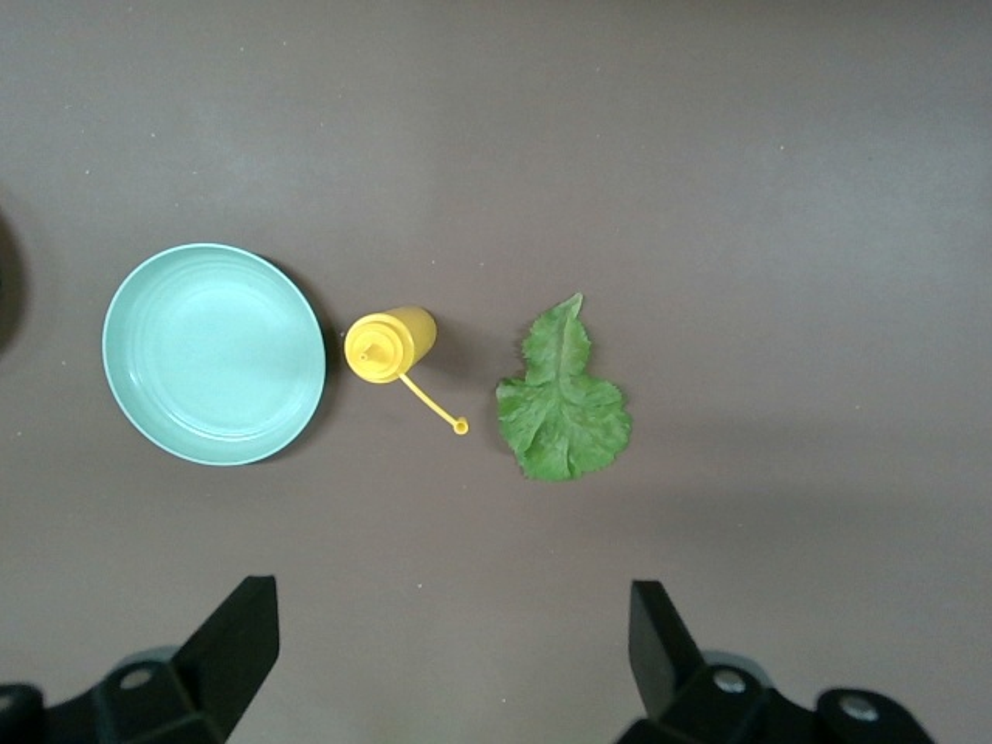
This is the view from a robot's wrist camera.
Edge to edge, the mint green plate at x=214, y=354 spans 19.9 centimetres.
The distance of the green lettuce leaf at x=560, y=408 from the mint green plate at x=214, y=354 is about 31.9 centimetres.
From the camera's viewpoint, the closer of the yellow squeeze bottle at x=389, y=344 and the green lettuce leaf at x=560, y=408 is the yellow squeeze bottle.
